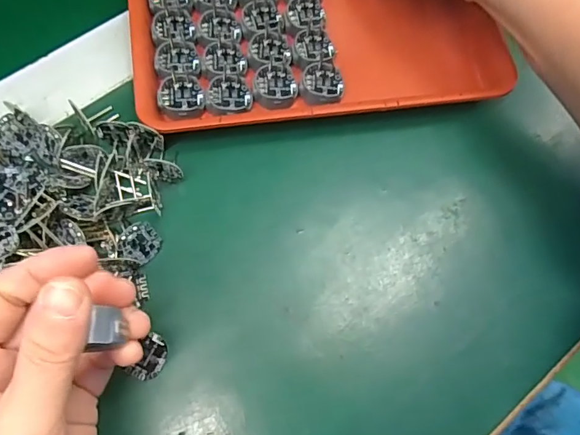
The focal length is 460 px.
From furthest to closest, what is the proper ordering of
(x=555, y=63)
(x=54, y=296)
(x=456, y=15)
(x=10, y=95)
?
(x=456, y=15), (x=10, y=95), (x=555, y=63), (x=54, y=296)

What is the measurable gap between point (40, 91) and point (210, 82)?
0.364ft

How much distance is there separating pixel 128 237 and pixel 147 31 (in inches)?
5.59

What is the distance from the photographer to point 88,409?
0.19 metres

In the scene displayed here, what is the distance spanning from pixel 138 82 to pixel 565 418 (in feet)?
0.96

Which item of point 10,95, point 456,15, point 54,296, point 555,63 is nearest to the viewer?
point 54,296

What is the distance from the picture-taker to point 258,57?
0.994ft

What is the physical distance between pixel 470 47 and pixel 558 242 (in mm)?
140

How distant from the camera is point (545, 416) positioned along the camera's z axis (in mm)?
237

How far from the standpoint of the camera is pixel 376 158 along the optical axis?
303 millimetres

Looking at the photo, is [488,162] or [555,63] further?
[488,162]

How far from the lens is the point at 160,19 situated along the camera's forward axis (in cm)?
30.5

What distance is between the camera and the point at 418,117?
310 mm

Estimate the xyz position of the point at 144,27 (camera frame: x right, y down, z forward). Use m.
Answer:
(-0.095, -0.123, 0.297)

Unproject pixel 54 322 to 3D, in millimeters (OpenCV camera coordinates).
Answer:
(-74, 33, 139)

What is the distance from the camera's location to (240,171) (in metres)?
0.30

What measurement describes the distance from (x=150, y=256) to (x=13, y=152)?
0.347 ft

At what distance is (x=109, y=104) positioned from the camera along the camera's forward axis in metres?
0.29

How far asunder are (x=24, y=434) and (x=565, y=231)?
302 millimetres

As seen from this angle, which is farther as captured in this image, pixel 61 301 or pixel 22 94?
pixel 22 94

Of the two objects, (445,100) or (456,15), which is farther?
(456,15)

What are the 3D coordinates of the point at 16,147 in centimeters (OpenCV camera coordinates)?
(-16.4, -4.2, 26.8)

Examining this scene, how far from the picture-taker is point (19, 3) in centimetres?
69.1
